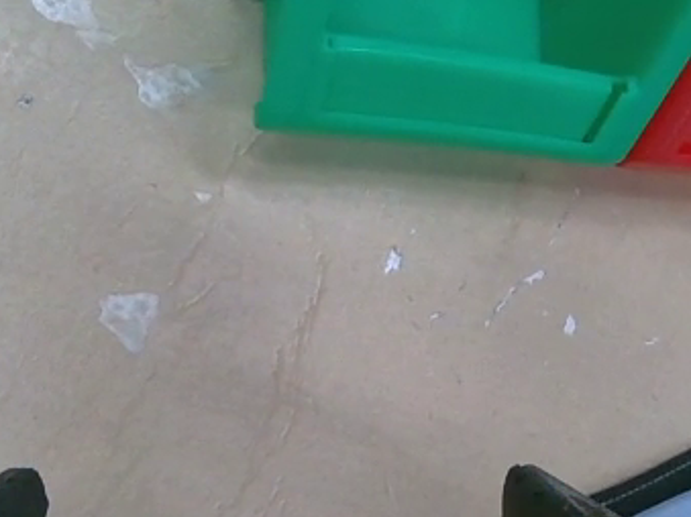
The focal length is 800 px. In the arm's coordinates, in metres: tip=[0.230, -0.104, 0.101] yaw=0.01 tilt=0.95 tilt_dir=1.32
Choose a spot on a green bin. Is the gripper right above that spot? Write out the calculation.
Green bin: at (437, 15)
Going straight down, the gripper lands at: (179, 459)
Error right in the image ≈ 0.082 m
Error up in the image ≈ 0.146 m
Image right, in the arm's axes = (cos(yaw), sin(yaw)) = (cos(0.01), sin(0.01)) = (1.000, 0.010)
Image up, in the arm's axes = (-sin(yaw), cos(yaw)) = (-0.010, 1.000)
Move = error right * image right + error up * image up = 0.082 * (1.000, 0.010) + 0.146 * (-0.010, 1.000) = (0.081, 0.147) m
Target = tip + move = (0.230, -0.104) + (0.081, 0.147) = (0.311, 0.043) m
Length of the move = sqrt(0.081^2 + 0.147^2) = 0.168 m
Lined up (within 0.02 m)? 0.168 >= 0.02, so no
